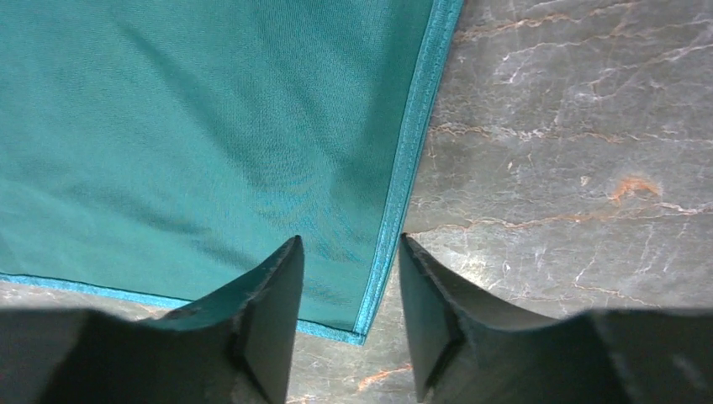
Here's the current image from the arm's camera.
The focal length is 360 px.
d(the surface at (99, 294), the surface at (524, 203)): 25.7 centimetres
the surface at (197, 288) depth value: 22.1 centimetres
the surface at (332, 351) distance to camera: 25.0 centimetres
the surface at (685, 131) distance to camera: 13.8 centimetres
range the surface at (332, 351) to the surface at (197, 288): 9.9 centimetres
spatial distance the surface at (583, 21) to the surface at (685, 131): 6.3 centimetres
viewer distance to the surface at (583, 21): 11.9 centimetres
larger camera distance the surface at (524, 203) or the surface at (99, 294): the surface at (99, 294)
